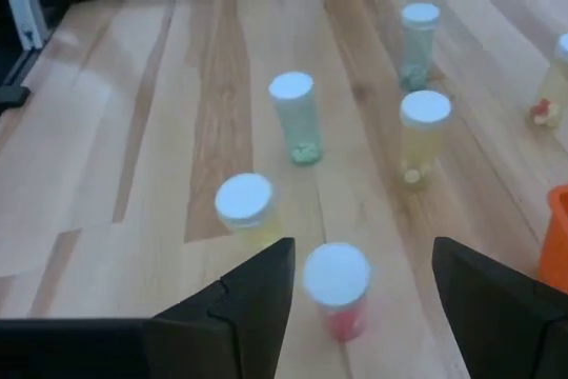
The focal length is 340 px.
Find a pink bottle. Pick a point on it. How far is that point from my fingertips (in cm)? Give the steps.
Where the fingertips would meet: at (365, 249), depth ≈ 10.9 cm
Pink bottle: at (337, 290), depth ≈ 12.7 cm
Ahead = object depth − fingertip depth = 12.7 − 10.9 = 1.8 cm
Right of the fingertips ≈ -0.9 cm
Down from the fingertips ≈ 1.8 cm
Straight-line distance = √(ahead² + right² + down²) = √(1.8² + (-0.9)² + 1.8²) = 2.7 cm
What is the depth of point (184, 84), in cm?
31.9
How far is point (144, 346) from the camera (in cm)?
3.5
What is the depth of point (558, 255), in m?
0.155
